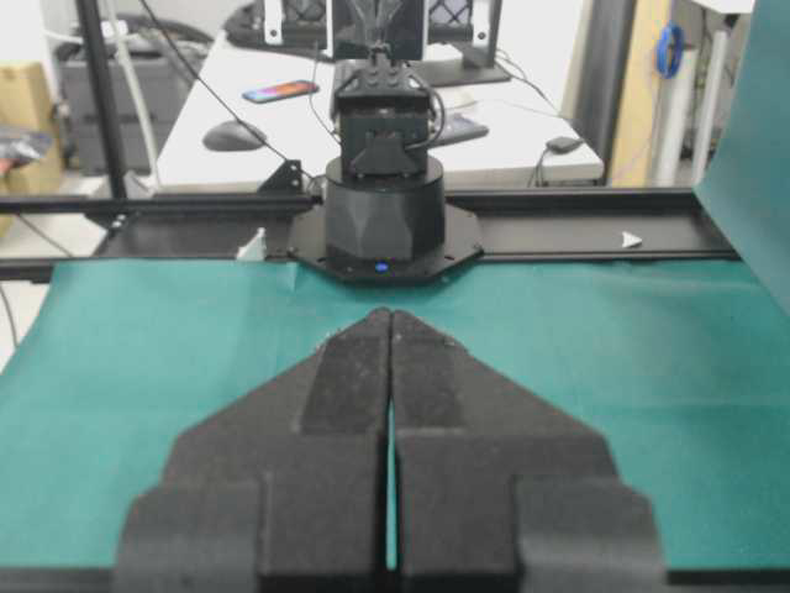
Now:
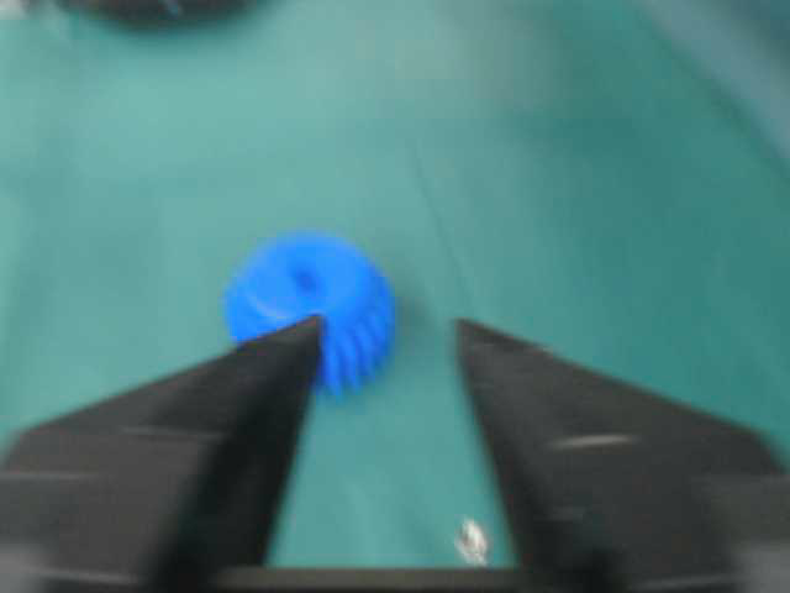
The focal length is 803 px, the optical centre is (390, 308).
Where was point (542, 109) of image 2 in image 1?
[696, 395]
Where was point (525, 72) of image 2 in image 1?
[681, 360]
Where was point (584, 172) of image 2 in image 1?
[734, 456]
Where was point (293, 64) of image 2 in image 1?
[479, 331]
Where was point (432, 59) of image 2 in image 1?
[599, 340]
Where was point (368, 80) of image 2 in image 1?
[542, 352]
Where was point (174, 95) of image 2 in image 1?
hidden
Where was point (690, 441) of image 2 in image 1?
on the gripper
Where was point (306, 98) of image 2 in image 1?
[489, 360]
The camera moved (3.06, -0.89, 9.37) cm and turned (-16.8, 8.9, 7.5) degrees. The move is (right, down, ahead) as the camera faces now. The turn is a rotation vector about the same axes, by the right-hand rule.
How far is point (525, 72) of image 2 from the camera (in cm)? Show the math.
In image 1: (681, 360)
Lens distortion: small
With the camera's turn undone = (681, 360) rotated by (16.8, -8.9, -7.5) degrees = (541, 94)
Parallax in y = 94 - 72 = 22 px
Pixels from centre = 94 - 308 = -214 px
Depth = (focal length * move down - pixels from centre * move ahead) / parallax = (803 * (-0.89) - (-214) * 9.37) / 22 = (-714.67 - (-2005.18)) / 22 = 1290.51 / 22 = 58.7 cm
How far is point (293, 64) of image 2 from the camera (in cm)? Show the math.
In image 1: (479, 331)
Lens distortion: small
With the camera's turn undone = (479, 331) rotated by (16.8, -8.9, -7.5) degrees = (341, 87)
Parallax in x = 341 - 293 = 48 px
Pixels from centre = 341 - 390 = -49 px
Depth = (focal length * move right - pixels from centre * move ahead) / parallax = (803 * 3.06 - (-49) * 9.37) / 48 = (2457.18 - (-459.13)) / 48 = 2916.31 / 48 = 60.8 cm
